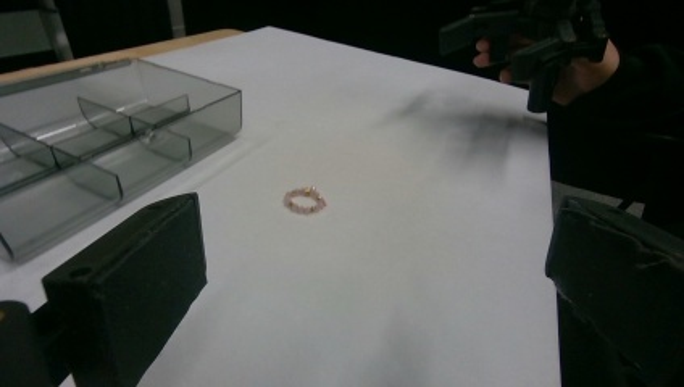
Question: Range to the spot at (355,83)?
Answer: Roughly 47 centimeters.

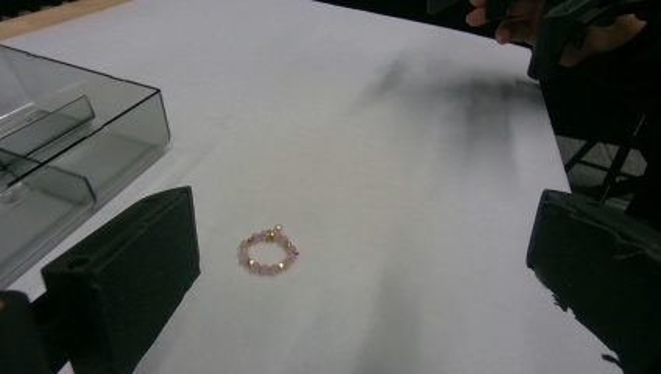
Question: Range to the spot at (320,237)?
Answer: Roughly 19 centimeters.

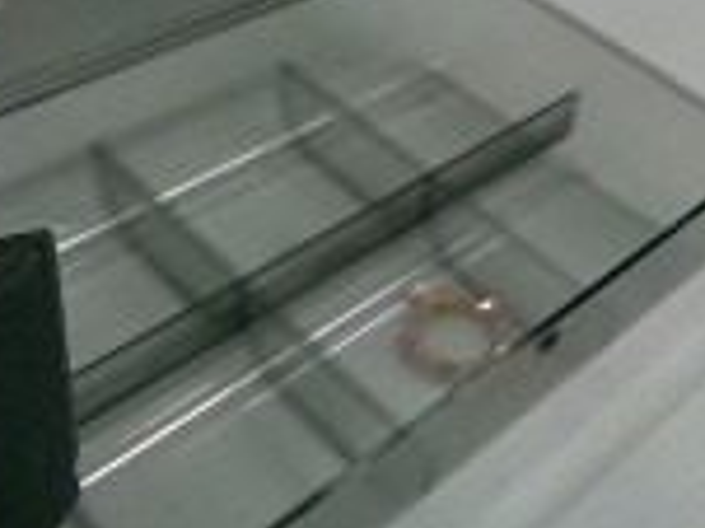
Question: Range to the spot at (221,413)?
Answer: Roughly 23 centimeters.

